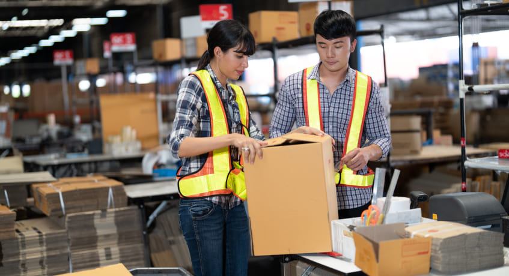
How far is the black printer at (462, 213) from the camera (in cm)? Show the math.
Opposite edges: (429, 200), (506, 214)
Physical span across the line of sight ~ 34.3 cm
Span in pixels = sqrt((506 - 429)**2 + (214 - 200)**2) = 78 px
Focal length ~ 480 px
Depth = focal length * physical span / span in pixels = 480 * 34.3 / 78 = 211.1 cm
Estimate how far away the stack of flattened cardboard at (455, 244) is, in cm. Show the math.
Opposite edges: (409, 234), (503, 234)
Physical span across the line of sight ~ 32.6 cm
Span in pixels = 503 - 409 = 94 px
Depth = focal length * physical span / span in pixels = 480 * 32.6 / 94 = 166.5 cm
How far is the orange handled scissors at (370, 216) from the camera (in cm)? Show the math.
Opposite edges: (370, 204), (370, 224)
Physical span across the line of sight ~ 7.3 cm
Span in pixels = 224 - 204 = 20 px
Depth = focal length * physical span / span in pixels = 480 * 7.3 / 20 = 175.2 cm
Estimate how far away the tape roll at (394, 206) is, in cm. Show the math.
Opposite edges: (376, 205), (410, 203)
Physical span across the line of sight ~ 12.9 cm
Span in pixels = sqrt((410 - 376)**2 + (205 - 203)**2) = 34 px
Depth = focal length * physical span / span in pixels = 480 * 12.9 / 34 = 182.1 cm
